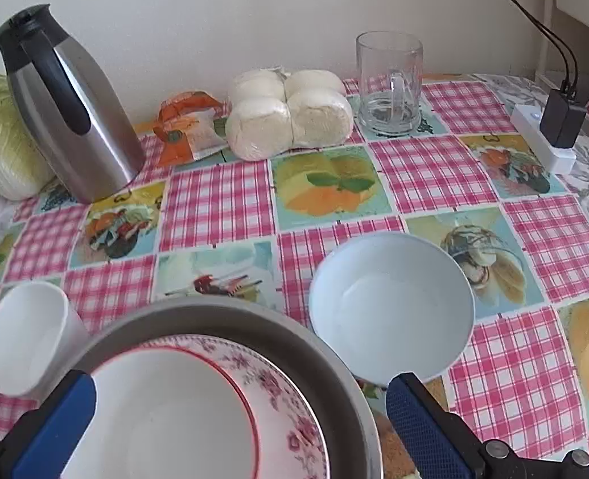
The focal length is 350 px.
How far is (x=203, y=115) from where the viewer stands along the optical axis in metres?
0.435

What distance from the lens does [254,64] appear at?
1.696 ft

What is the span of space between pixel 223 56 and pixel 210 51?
22mm

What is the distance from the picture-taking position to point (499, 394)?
0.216 meters

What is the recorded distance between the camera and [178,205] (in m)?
0.374

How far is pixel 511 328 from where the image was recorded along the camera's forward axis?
247mm

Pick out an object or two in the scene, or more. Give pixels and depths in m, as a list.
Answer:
- round pale-blue bowl (391, 305): 0.249 m
- glossy red-rimmed white bowl (169, 445): 0.182 m
- floral-patterned plate-bowl (289, 462): 0.175 m
- checked oilcloth (431, 160): 0.376 m

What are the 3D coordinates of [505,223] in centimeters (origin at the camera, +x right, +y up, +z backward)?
(21.8, 2.1, -31.3)

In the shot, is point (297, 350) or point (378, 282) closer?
point (297, 350)

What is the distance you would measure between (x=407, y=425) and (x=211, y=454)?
0.469 ft

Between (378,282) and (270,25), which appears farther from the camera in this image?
(270,25)

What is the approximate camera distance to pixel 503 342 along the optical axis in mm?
241

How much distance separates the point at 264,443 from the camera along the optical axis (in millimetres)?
185

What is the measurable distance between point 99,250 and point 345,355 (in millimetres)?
291

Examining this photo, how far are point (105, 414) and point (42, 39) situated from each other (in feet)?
1.121

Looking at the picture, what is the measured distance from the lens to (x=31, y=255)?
36.1 cm

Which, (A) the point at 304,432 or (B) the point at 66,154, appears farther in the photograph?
(B) the point at 66,154

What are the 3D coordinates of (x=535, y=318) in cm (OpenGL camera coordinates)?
(21.5, -6.1, -24.8)
